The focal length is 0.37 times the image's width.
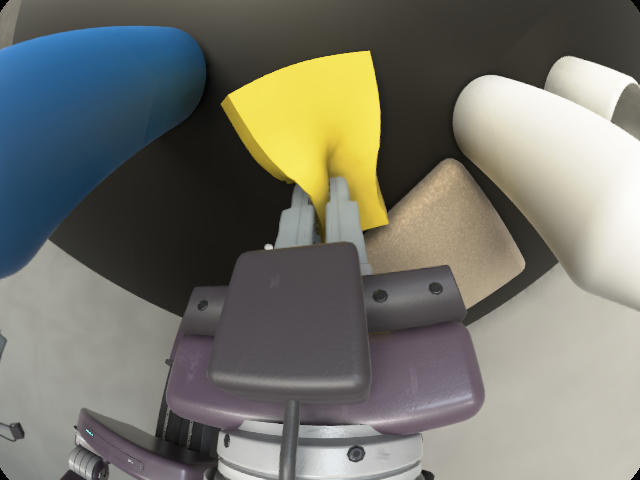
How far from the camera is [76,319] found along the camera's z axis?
1.146 metres

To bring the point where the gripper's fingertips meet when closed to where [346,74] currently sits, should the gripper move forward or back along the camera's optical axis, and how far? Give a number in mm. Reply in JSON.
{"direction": "back", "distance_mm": 52}

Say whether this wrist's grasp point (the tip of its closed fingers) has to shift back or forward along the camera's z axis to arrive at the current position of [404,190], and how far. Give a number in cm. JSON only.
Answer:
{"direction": "forward", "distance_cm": 3.1}

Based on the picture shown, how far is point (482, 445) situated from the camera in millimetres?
243

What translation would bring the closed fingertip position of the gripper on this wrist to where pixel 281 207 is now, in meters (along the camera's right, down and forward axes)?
(-0.035, 0.001, 0.045)

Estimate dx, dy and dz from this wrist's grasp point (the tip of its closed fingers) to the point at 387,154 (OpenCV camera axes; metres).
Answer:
(0.049, -0.036, 0.010)

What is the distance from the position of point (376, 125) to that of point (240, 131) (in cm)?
7.7

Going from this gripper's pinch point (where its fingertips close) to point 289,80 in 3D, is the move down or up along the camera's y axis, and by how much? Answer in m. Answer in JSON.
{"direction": "up", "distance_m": 0.048}

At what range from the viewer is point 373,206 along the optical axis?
0.159 m

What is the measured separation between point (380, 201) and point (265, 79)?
0.357 feet

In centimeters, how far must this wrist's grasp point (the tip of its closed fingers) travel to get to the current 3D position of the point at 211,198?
10.5

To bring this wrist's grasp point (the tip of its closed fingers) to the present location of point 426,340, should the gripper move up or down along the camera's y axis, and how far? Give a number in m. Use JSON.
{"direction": "down", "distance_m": 0.055}

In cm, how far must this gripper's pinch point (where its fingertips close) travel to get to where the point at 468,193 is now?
11.4

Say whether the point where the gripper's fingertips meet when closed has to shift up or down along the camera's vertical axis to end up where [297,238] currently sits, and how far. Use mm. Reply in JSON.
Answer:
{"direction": "down", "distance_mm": 28}

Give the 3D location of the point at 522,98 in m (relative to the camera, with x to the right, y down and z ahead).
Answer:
(0.106, -0.074, 0.076)

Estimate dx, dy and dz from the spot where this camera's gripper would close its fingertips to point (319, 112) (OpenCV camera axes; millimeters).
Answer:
(-3, -38, -44)

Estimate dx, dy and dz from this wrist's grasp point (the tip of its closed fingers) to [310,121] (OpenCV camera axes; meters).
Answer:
(-0.007, -0.032, -0.044)

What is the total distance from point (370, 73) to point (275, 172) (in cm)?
7.8

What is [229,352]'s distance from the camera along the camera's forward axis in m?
0.040

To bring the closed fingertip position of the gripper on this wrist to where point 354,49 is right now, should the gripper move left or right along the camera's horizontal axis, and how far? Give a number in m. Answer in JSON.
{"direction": "right", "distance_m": 0.019}
